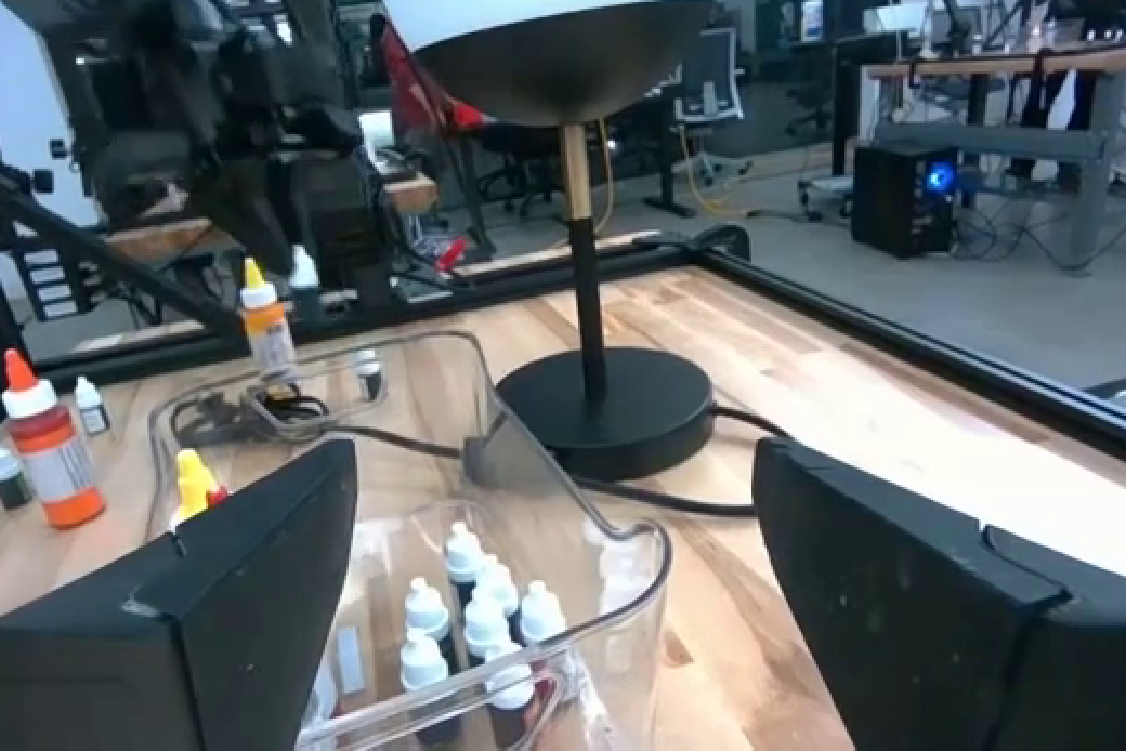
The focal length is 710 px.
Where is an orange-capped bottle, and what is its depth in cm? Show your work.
Location: (44, 436)
Edges: (7, 351), (84, 523)
Size in the image = √((84 − 7)² + (523 − 351)²) = 188 px
Real size ≈ 12.1 cm
Distance = focal length × real size / size in the image = 710 × 12.1 / 188 = 45.7 cm
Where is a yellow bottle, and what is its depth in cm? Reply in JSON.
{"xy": [265, 319], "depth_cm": 59.6}
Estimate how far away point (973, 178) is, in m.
3.305
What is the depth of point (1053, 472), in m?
0.374
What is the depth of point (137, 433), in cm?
58.8
